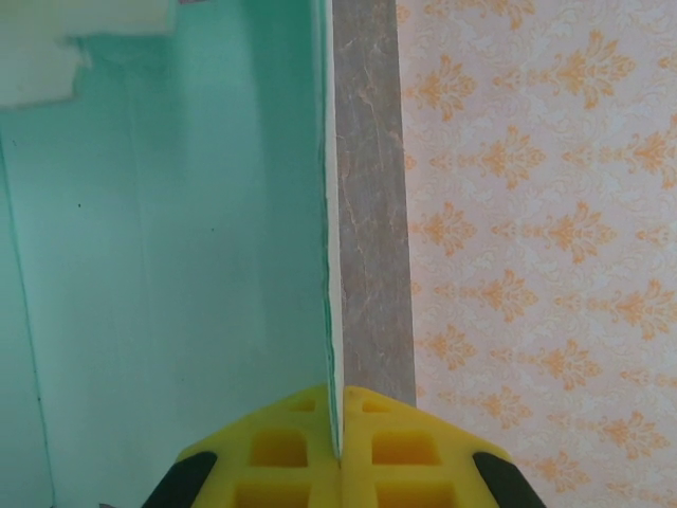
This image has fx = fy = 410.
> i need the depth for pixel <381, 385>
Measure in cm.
39.5 cm
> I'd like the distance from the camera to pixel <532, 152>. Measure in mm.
383 mm
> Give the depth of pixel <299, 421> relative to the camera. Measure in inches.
2.9 in
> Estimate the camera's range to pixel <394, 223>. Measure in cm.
39.9 cm
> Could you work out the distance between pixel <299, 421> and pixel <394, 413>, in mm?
17 mm
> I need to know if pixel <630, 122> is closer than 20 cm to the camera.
no
